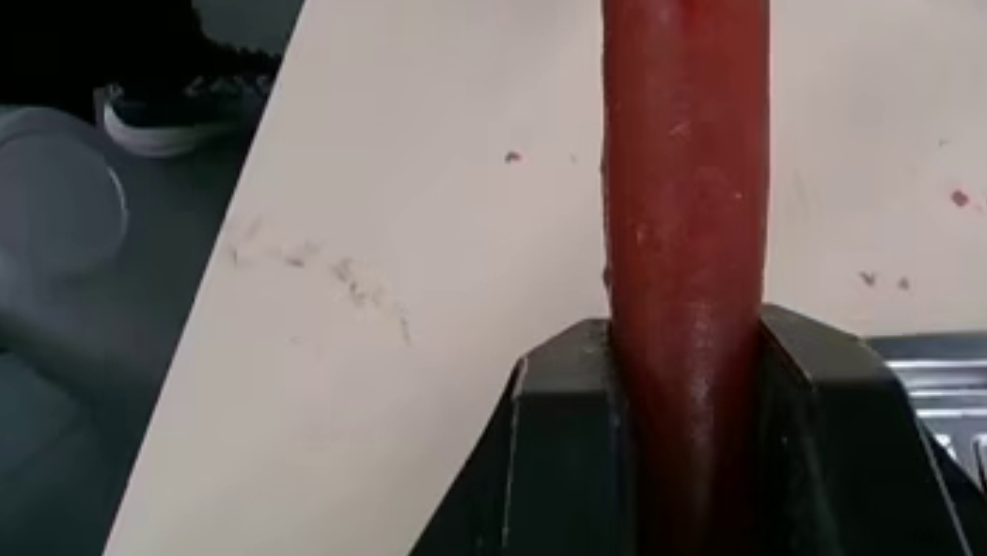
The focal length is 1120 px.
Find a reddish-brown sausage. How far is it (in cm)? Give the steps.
Position in the image: (686, 1)
Opposite edges: (620, 371), (753, 368)
Size in the image = sqrt((753 - 620)^2 + (371 - 368)^2) = 133 px
Actual size: about 1.0 cm
Depth = focal length * actual size / size in the image = 1120 * 1.0 / 133 = 8.4 cm
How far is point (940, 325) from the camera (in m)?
0.249
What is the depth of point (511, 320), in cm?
25.0
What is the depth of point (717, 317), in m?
0.085
